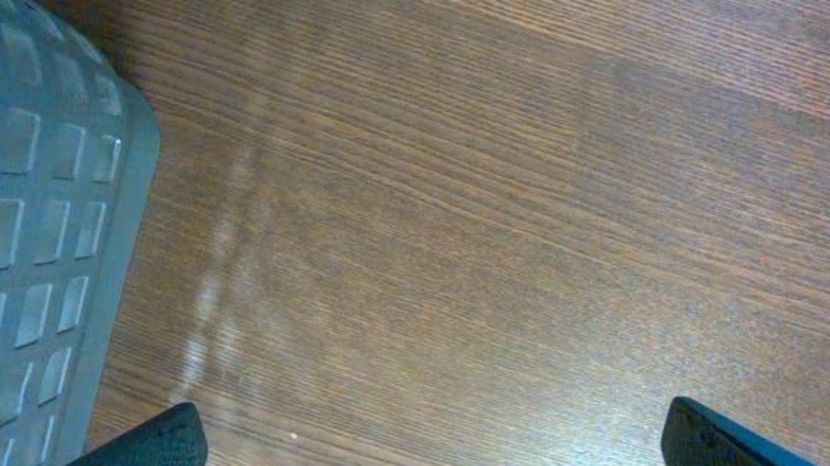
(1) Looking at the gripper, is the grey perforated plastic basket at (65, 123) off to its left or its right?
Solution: Left.
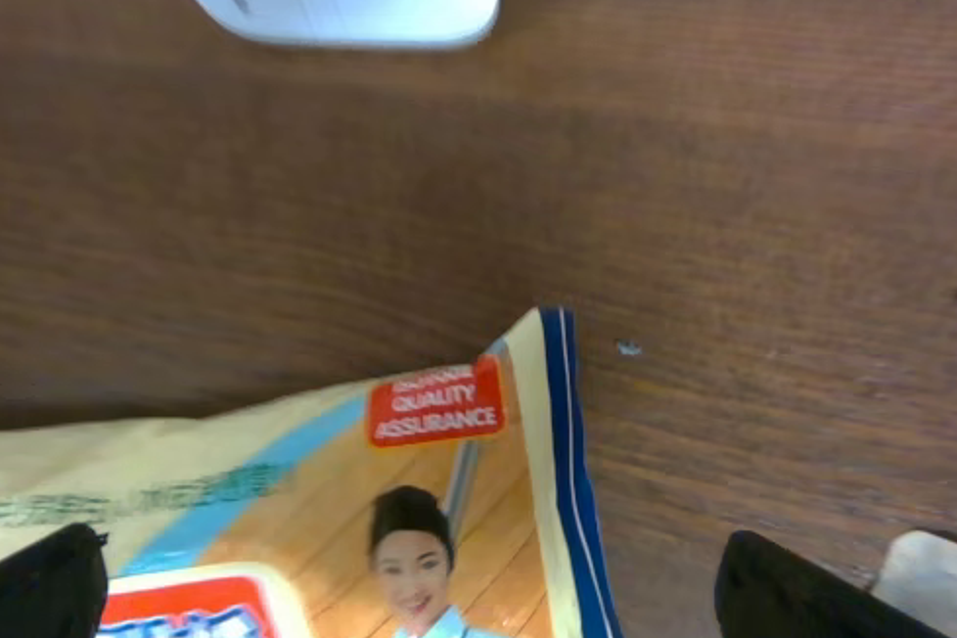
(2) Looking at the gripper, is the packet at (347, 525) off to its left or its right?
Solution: Left.
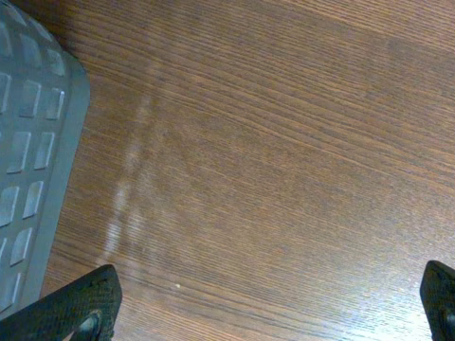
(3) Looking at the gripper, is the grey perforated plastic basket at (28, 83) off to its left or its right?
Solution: Left.
